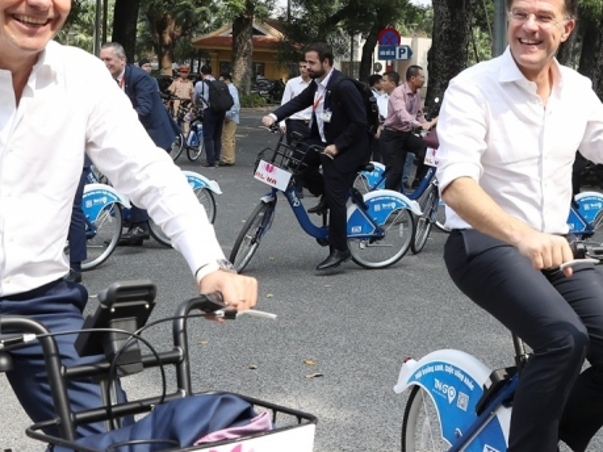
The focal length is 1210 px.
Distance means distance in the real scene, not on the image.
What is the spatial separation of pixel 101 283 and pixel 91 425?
281 inches

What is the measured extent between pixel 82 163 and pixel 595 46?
15.9 meters

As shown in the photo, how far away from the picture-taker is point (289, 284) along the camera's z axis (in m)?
9.50

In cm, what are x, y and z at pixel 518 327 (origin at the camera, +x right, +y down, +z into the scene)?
(61, 29, 340)

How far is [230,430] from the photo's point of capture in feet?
6.93

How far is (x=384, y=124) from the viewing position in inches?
647

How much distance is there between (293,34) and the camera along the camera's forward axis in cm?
5150

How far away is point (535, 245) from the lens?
9.70ft

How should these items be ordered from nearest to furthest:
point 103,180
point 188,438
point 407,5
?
point 188,438 < point 103,180 < point 407,5

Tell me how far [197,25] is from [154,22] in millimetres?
2851

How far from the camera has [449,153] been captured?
3.53 meters

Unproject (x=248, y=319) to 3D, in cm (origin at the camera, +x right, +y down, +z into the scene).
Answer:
(-33, 60, 793)

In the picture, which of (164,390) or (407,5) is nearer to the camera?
(164,390)

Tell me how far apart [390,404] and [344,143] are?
431cm

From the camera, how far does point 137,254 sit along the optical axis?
11.1 m

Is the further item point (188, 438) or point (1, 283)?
point (1, 283)

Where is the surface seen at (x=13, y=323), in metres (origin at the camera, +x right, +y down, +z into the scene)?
(-0.52, 0.18, 2.28)

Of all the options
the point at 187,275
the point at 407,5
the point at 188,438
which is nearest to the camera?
the point at 188,438

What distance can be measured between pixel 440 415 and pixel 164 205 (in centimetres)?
165

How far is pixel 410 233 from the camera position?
1062 cm

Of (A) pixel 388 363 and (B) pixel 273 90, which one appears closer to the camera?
(A) pixel 388 363

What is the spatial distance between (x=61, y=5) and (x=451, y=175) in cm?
125

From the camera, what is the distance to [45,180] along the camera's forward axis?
2752 millimetres
